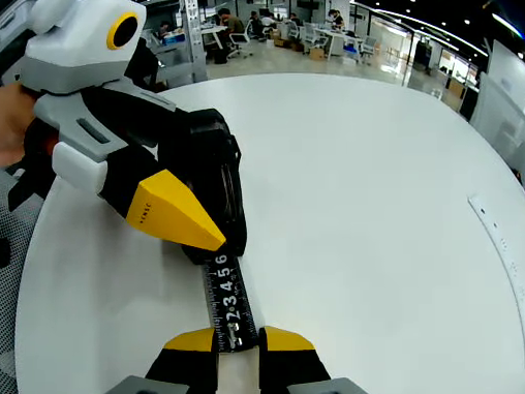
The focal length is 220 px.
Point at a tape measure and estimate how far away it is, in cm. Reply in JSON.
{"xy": [228, 303], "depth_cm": 11.4}
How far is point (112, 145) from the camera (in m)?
0.090
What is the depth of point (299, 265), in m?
0.154
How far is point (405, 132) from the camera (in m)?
0.267
